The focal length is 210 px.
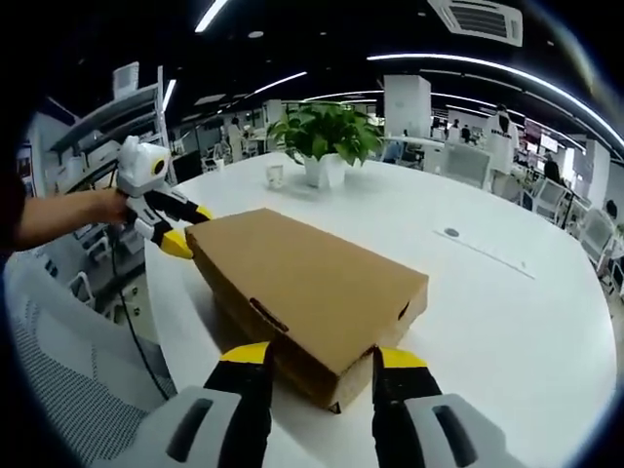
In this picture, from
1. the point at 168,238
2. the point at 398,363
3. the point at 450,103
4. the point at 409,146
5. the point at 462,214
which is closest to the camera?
the point at 398,363

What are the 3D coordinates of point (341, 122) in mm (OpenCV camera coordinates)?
(65, -398, 551)

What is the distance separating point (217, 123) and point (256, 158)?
544.6cm

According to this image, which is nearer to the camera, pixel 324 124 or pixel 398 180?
pixel 324 124

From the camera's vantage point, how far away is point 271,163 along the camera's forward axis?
4.122 feet

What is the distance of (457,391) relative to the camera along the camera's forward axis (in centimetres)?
15.7

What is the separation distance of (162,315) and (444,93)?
708.4 cm

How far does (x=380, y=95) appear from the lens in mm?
4472

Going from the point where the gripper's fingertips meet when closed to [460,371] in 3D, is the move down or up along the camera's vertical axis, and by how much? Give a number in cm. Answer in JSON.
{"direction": "down", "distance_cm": 9.5}

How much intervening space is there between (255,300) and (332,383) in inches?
2.79

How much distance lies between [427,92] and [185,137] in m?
7.012

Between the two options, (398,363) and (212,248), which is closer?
(398,363)

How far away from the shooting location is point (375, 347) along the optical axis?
0.334 ft

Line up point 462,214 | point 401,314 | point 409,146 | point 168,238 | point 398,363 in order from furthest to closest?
point 409,146 > point 462,214 > point 168,238 > point 401,314 > point 398,363

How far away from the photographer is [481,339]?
204 millimetres

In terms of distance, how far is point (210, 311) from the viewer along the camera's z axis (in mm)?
286

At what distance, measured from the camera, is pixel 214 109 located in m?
4.698

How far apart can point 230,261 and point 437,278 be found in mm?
319

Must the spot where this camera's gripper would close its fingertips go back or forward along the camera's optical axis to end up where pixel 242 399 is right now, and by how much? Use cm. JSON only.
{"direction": "back", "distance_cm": 7.1}

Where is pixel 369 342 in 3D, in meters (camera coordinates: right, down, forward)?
(0.026, 0.050, 0.102)

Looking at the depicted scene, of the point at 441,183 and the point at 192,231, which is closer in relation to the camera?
the point at 192,231

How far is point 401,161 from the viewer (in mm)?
3744

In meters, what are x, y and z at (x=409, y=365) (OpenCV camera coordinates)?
(0.043, 0.056, 0.082)

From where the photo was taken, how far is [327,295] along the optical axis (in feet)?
0.438

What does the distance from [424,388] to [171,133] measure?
280.37 inches

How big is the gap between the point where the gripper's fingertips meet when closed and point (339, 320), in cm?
1.9

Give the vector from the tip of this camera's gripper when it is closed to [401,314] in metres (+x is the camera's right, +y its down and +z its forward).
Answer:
(0.044, -0.011, 0.001)
